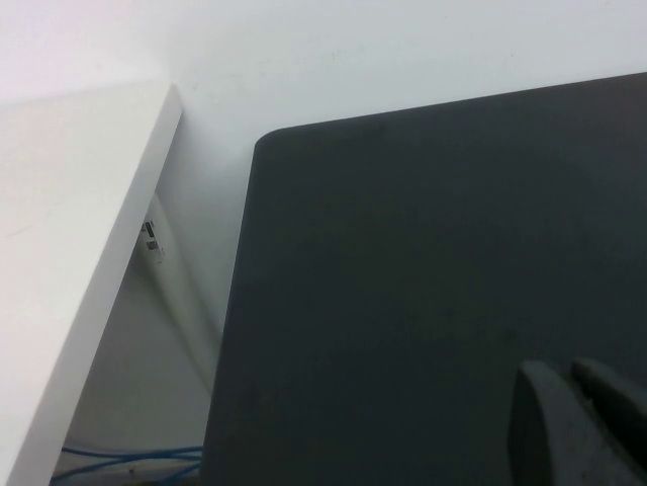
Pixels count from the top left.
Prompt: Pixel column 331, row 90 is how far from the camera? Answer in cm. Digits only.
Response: 69.3

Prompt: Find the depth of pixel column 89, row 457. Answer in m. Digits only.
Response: 1.161

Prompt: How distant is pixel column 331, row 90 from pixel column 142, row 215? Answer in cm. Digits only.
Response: 26.3

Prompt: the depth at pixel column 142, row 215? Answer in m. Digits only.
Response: 0.561

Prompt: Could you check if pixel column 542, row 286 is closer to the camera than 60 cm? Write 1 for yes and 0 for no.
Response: 1

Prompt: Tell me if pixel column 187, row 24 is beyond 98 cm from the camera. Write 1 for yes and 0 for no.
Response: 0

